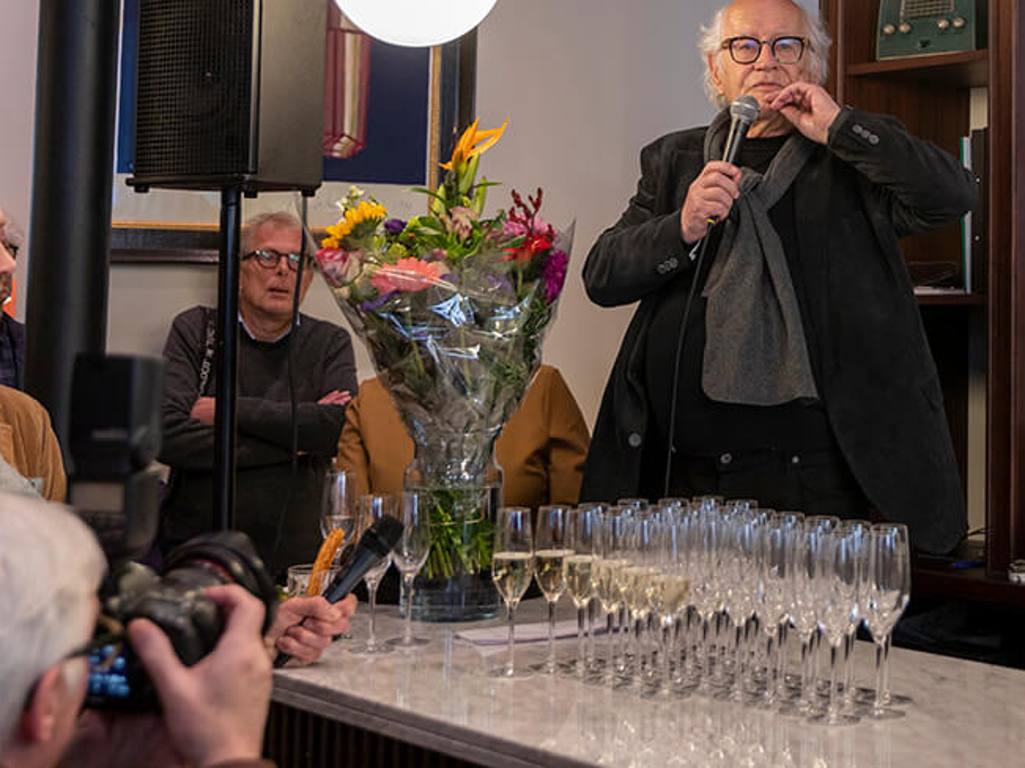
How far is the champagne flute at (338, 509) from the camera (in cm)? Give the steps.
Edge pixels: (347, 471), (344, 542)
Physical span ≈ 10.5 cm
Span in pixels = sqrt((347 - 344)^2 + (542 - 471)^2) = 71 px
Focal length ≈ 1580 px
Distance = focal length * physical span / span in pixels = 1580 * 10.5 / 71 = 233.7 cm
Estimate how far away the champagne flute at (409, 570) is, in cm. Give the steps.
Edge pixels: (419, 492), (401, 646)
Physical span ≈ 22.4 cm
Span in pixels = sqrt((419 - 401)^2 + (646 - 492)^2) = 155 px
Distance = focal length * physical span / span in pixels = 1580 * 22.4 / 155 = 228.3 cm
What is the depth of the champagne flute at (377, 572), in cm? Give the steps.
Edge pixels: (378, 494), (378, 651)
Physical span ≈ 22.7 cm
Span in pixels = 651 - 494 = 157 px
Distance = focal length * physical span / span in pixels = 1580 * 22.7 / 157 = 228.4 cm
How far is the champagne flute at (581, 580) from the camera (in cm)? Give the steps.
Edge pixels: (589, 505), (575, 670)
Physical span ≈ 21.5 cm
Span in pixels = sqrt((589 - 575)^2 + (670 - 505)^2) = 166 px
Distance = focal length * physical span / span in pixels = 1580 * 21.5 / 166 = 204.6 cm
